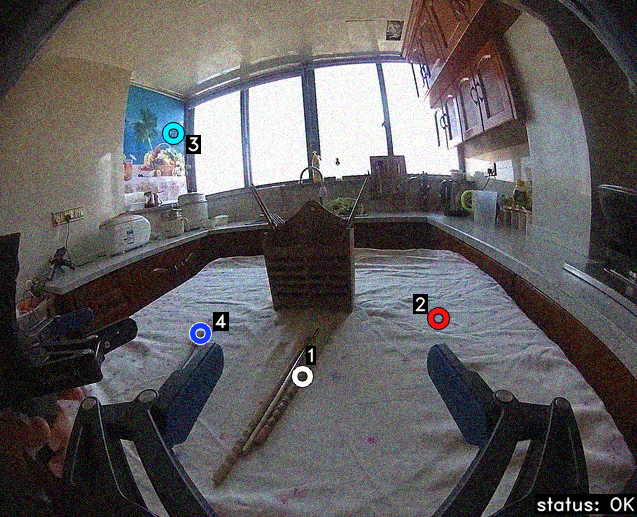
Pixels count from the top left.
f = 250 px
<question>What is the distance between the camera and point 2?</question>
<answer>About 35.0cm</answer>
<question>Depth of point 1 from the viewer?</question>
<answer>About 25.8cm</answer>
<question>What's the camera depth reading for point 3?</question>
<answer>About 182.1cm</answer>
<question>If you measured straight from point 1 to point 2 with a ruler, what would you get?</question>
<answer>About 22.8cm</answer>
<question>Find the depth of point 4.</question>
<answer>About 33.8cm</answer>
